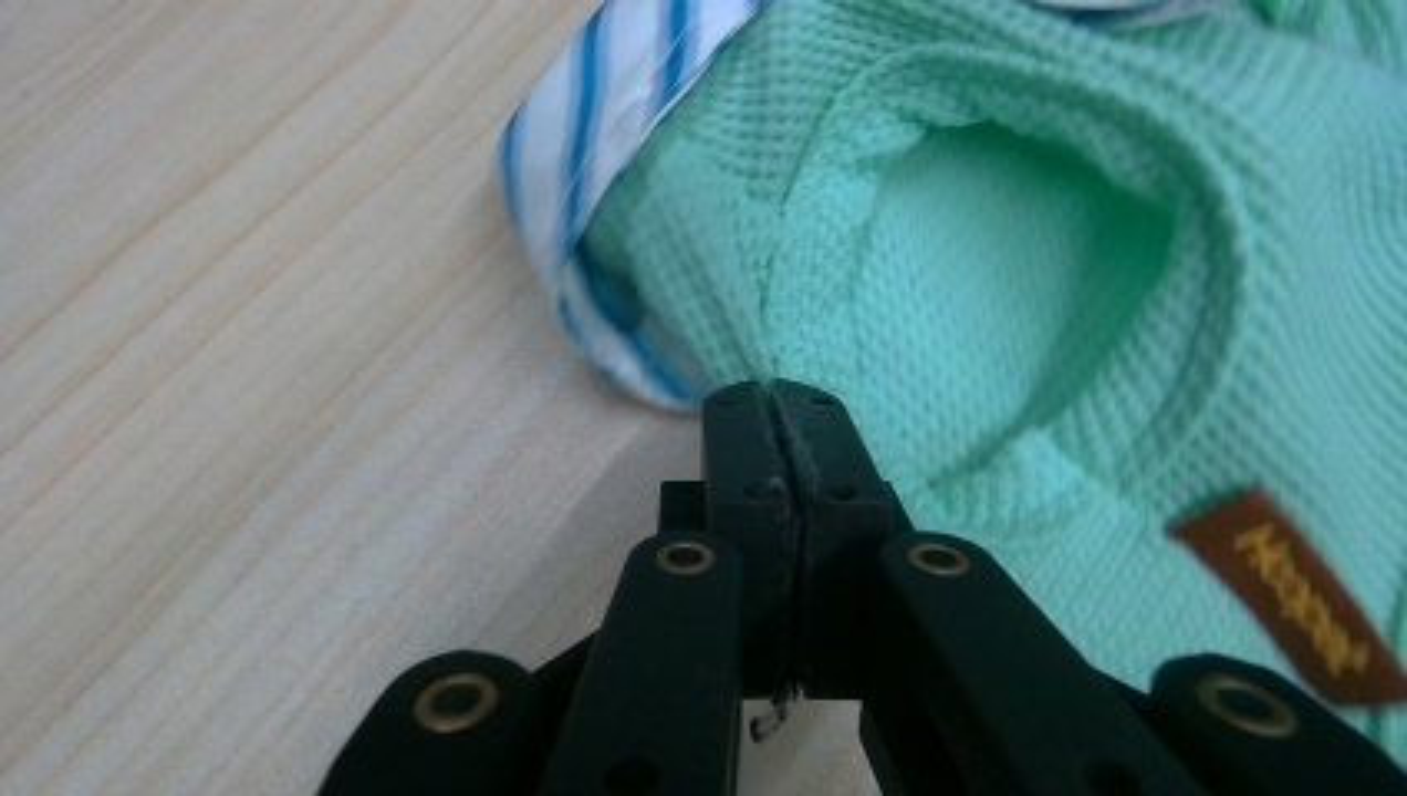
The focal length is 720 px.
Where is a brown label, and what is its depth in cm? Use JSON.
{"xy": [1282, 575], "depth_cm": 9.0}
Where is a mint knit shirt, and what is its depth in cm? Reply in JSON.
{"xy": [1033, 280], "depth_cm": 10.2}
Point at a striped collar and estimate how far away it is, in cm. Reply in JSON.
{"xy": [612, 114], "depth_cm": 10.8}
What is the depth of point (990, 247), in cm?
10.4
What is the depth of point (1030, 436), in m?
0.10
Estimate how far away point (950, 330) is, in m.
0.10
